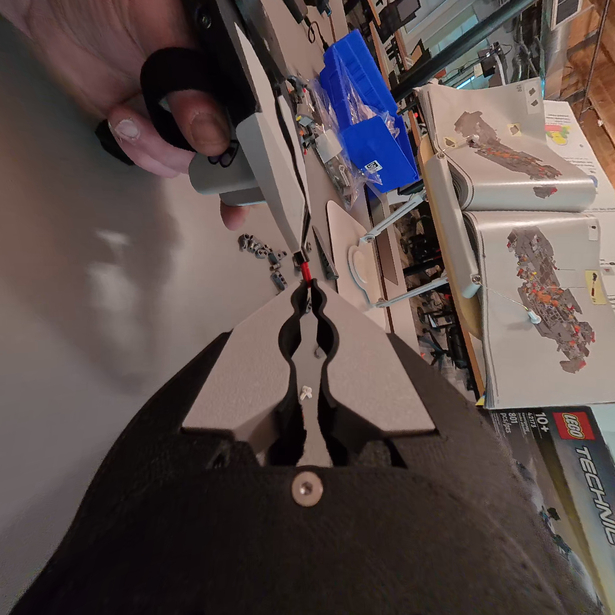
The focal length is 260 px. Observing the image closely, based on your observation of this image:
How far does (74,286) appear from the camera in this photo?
0.16 metres

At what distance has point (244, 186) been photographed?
0.14m

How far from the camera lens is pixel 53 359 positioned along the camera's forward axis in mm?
142

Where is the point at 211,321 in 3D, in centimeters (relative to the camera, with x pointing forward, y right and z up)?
(22.3, -8.1, -1.2)

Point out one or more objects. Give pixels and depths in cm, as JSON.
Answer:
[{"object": "red pin", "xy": [305, 271], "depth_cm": 15.0}]

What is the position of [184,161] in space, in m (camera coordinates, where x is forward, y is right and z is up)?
(0.172, -0.080, 0.095)

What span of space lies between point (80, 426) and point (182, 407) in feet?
0.41

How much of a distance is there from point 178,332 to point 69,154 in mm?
134

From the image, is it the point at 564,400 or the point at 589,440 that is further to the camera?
the point at 589,440

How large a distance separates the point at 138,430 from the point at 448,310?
15.163 feet

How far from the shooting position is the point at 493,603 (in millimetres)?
37

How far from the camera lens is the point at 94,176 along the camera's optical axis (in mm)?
180

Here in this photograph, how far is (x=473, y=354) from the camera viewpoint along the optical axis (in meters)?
1.36

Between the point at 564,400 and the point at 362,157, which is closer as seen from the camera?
the point at 564,400

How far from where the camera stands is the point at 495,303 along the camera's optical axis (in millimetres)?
315

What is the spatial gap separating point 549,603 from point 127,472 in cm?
7.5

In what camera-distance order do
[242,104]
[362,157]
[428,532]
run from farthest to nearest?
1. [362,157]
2. [242,104]
3. [428,532]

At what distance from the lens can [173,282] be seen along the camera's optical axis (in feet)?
0.67
